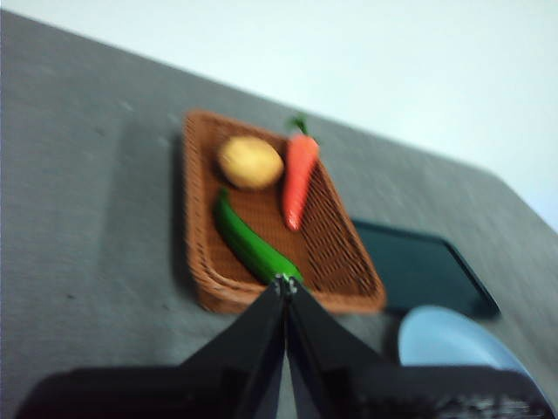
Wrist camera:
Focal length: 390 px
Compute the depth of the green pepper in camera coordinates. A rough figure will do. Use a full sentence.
The distance from the camera to the green pepper is 39 centimetres.
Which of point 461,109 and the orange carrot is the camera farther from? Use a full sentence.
Of point 461,109 and the orange carrot, the more remote from the camera is point 461,109.
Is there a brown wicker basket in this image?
yes
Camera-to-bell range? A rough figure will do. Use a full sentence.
This photo doesn't show any bell.
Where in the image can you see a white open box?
I don't see any white open box in this image.
